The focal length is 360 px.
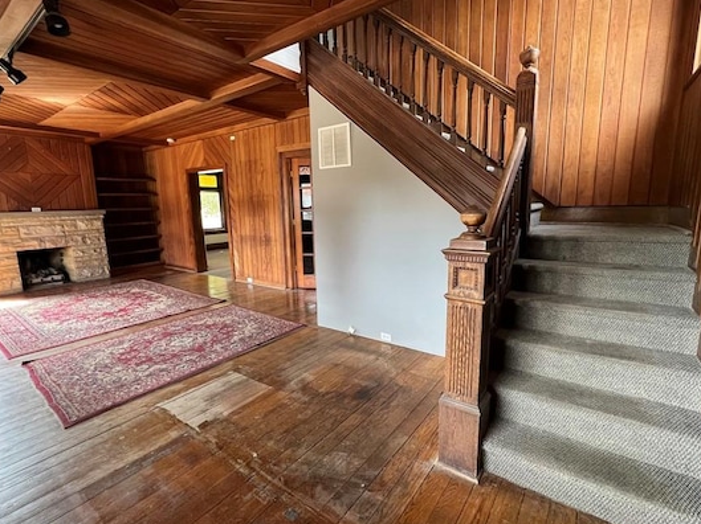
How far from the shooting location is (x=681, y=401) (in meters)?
1.70

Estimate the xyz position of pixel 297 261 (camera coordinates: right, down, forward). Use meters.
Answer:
(-0.87, -0.01, 5.95)

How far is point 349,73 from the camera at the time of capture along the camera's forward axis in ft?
10.8

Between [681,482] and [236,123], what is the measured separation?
6.41 metres

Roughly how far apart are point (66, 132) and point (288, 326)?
228 inches

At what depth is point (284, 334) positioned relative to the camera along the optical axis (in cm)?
391

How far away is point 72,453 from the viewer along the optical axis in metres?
2.09

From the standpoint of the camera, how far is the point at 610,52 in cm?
311

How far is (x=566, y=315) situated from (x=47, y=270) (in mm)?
8580

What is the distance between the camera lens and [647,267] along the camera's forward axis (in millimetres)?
2236

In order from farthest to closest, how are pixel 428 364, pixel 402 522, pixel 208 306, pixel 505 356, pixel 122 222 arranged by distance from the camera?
1. pixel 122 222
2. pixel 208 306
3. pixel 428 364
4. pixel 505 356
5. pixel 402 522

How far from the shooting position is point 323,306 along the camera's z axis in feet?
13.4

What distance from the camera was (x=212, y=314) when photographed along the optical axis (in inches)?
183

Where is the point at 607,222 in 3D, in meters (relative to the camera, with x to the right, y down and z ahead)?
(2.32, -0.35, 3.30)

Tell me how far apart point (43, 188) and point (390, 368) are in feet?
24.2

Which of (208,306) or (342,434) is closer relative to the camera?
(342,434)

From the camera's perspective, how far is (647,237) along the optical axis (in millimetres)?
2333

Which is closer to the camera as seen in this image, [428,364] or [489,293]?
[489,293]

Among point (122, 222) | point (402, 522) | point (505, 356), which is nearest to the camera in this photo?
point (402, 522)

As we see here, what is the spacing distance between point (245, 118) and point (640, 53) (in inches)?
191

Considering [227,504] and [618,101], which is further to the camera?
[618,101]

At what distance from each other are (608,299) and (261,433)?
7.45 feet

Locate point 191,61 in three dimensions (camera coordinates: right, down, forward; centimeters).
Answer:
(-154, -193, 352)
